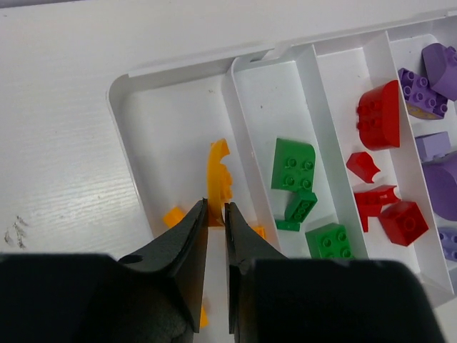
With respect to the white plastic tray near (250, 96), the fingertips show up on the left side of the frame.
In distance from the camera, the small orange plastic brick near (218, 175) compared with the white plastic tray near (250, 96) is closer.
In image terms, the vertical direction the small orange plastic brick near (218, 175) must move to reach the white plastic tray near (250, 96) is up.
